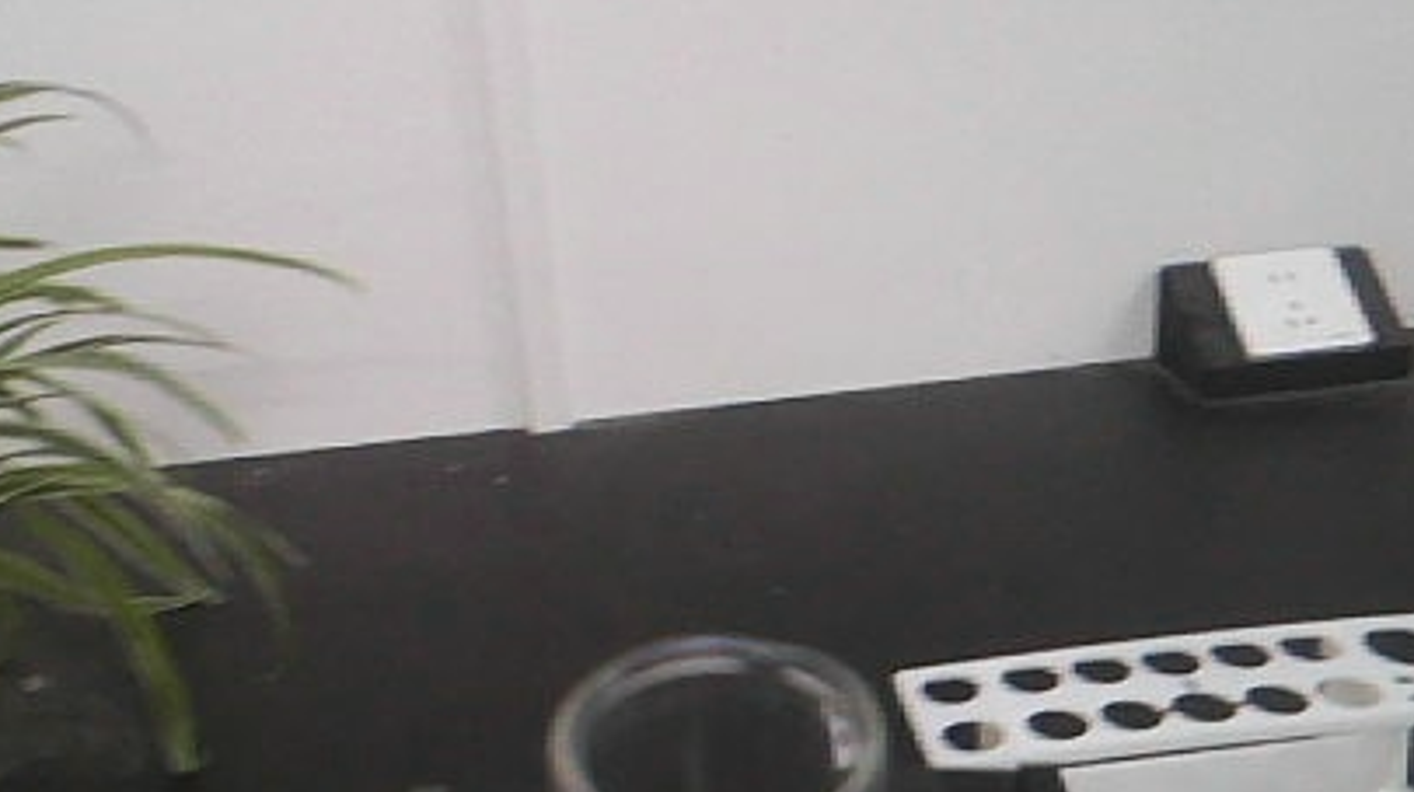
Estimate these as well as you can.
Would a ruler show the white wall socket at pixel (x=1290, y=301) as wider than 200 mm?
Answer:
Nope.
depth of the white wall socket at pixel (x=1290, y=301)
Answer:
1160 mm.
